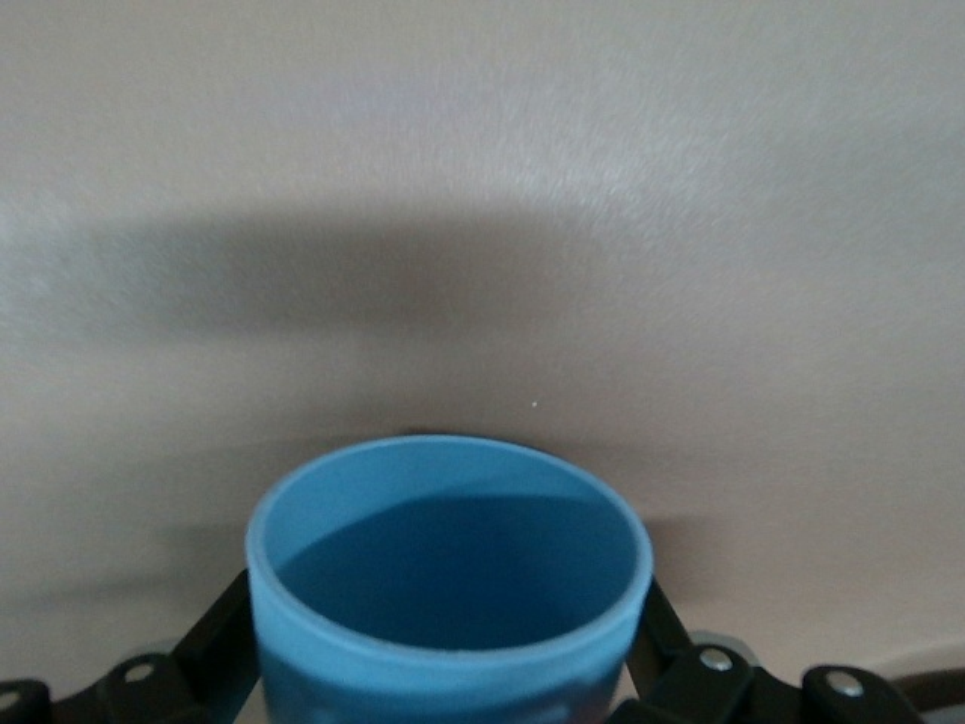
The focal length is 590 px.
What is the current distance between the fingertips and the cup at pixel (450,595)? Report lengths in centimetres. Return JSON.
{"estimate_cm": 0.7}
